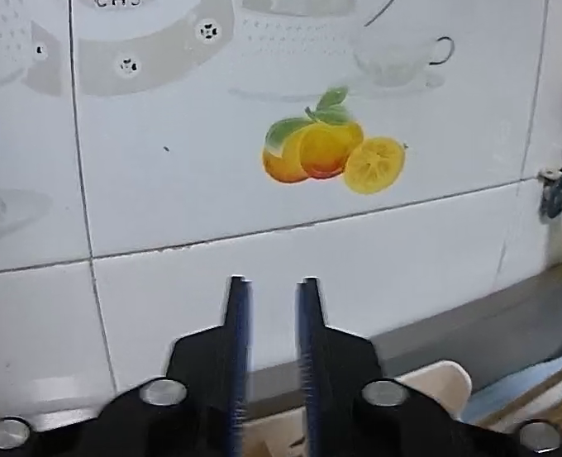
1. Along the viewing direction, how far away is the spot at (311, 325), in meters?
Approximately 0.102 m.
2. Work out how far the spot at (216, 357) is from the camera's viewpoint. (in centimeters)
Close to 9.6 cm.
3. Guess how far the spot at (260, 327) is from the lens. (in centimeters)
About 33.4 cm.
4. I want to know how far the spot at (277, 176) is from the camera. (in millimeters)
Maybe 288 mm.
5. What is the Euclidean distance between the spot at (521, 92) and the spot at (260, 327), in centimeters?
That's roughly 25.7 cm.
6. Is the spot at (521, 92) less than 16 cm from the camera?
no
